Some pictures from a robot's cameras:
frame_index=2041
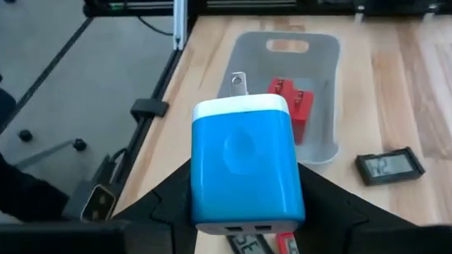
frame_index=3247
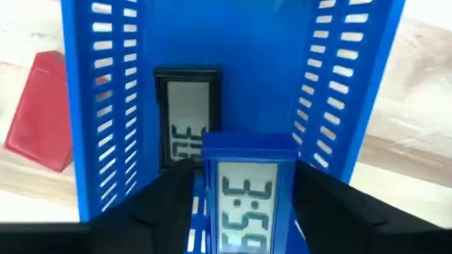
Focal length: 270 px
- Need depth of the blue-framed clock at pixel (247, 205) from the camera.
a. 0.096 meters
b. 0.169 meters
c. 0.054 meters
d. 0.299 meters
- a.
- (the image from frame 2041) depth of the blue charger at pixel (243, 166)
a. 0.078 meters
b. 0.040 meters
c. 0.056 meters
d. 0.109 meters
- a.
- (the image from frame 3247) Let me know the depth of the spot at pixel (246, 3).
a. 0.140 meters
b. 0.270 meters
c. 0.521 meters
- a.
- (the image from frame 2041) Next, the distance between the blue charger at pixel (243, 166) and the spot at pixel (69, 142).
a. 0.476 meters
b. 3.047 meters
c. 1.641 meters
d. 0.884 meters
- c.
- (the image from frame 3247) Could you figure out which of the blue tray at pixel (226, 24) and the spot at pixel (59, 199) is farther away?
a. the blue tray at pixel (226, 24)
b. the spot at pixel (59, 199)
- b.
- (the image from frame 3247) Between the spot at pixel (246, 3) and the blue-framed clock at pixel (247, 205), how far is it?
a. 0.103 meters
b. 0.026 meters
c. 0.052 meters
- a.
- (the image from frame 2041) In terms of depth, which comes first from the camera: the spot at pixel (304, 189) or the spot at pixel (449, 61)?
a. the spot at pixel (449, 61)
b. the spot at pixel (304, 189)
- b.
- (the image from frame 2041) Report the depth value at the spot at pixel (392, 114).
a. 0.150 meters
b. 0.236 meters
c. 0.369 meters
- c.
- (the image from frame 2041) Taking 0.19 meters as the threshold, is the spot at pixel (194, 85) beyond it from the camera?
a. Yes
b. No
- a.
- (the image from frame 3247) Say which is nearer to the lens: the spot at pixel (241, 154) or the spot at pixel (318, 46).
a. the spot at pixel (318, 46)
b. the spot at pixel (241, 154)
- b.
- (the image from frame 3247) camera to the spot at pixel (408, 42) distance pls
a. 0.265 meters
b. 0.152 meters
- b.
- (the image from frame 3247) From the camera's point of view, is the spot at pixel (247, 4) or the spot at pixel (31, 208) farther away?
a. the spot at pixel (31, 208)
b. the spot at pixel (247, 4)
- a.
